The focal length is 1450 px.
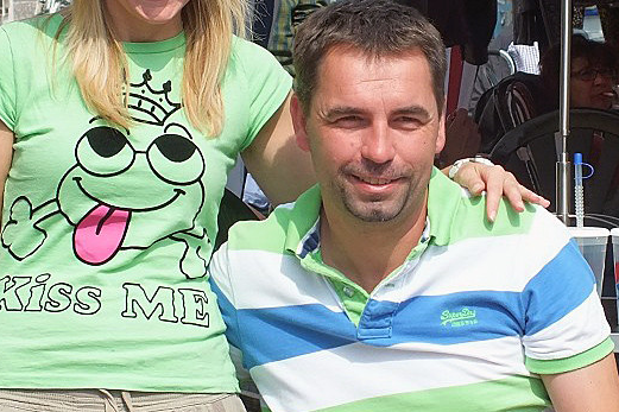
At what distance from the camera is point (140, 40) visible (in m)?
2.44

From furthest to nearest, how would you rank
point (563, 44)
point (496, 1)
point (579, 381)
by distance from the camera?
point (496, 1) → point (563, 44) → point (579, 381)

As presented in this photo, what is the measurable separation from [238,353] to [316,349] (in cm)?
17

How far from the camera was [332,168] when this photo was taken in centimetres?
226

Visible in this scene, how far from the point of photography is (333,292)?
2.33m

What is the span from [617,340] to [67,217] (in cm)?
131

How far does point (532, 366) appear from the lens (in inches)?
89.3

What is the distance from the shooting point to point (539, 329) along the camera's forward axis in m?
2.26

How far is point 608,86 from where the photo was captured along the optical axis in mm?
6911

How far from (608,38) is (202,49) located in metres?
4.94

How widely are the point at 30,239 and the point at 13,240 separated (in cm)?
3

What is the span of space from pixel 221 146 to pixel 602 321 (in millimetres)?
679

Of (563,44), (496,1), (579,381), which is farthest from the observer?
(496,1)

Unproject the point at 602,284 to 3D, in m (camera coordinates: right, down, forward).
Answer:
(0.67, 0.18, 3.28)

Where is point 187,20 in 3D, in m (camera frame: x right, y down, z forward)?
(-0.21, -0.32, 2.48)

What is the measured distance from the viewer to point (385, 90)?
7.30ft

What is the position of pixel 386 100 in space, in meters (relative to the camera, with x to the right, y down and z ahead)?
(0.12, -0.16, 2.22)

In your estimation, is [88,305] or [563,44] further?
[563,44]

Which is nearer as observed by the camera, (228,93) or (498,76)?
(228,93)

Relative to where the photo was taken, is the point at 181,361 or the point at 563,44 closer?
the point at 181,361

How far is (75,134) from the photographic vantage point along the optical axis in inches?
90.9

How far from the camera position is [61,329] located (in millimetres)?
2261

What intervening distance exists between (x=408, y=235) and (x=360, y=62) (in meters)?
0.29
